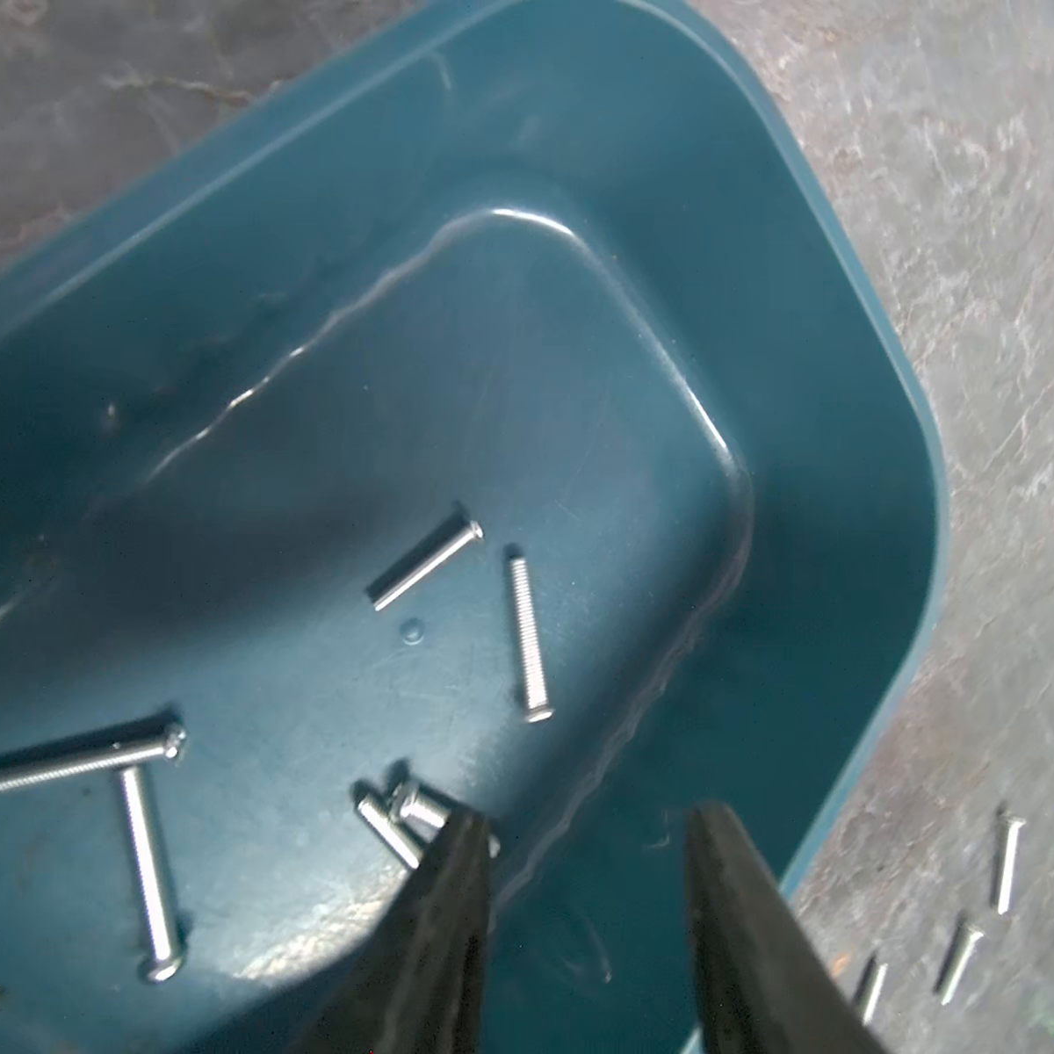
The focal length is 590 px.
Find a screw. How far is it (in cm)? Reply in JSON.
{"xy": [467, 536], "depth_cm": 15.5}
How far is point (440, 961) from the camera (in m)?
0.073
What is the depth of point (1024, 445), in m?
0.282
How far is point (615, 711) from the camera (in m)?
0.176
